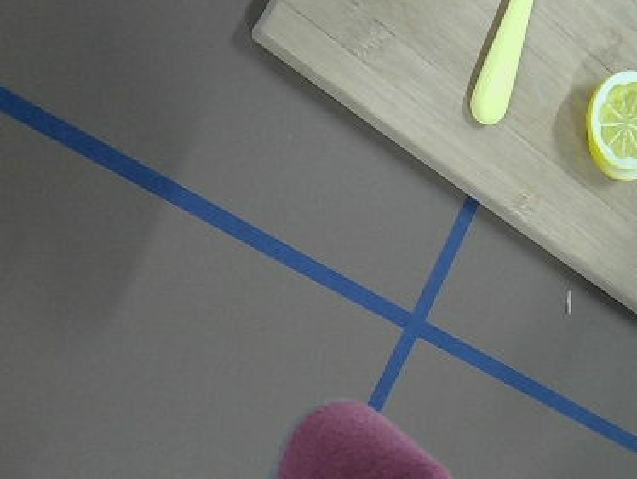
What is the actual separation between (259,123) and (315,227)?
2.45 inches

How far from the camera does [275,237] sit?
16.62 inches

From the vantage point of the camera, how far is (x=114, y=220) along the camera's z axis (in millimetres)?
392

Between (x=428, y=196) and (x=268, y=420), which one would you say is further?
(x=428, y=196)

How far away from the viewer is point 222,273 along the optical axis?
413mm

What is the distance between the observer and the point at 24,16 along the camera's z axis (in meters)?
0.371

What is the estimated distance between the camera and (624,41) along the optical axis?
0.483m

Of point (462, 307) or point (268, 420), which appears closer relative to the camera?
point (268, 420)

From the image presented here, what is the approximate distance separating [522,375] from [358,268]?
0.440 feet

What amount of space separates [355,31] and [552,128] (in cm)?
13.6

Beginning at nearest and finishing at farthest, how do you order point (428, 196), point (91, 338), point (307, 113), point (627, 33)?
1. point (91, 338)
2. point (307, 113)
3. point (428, 196)
4. point (627, 33)

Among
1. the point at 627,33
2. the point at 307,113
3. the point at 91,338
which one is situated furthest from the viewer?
the point at 627,33

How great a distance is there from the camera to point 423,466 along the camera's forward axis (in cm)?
16.5

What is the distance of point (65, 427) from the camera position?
38.9 centimetres

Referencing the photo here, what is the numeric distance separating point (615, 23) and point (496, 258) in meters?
0.160

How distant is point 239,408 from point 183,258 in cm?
8.6

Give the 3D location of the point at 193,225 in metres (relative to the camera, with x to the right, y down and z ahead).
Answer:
(-0.063, -0.007, 0.406)

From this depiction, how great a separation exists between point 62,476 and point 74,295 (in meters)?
0.090

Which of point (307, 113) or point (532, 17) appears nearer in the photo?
point (307, 113)

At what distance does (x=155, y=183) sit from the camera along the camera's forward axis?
0.398m

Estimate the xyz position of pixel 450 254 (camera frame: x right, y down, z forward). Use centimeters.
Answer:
(7.8, 0.9, 46.3)

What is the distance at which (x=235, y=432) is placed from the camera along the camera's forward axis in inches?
16.57

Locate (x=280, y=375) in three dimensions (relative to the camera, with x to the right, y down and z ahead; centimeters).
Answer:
(-2.1, 7.4, 42.8)
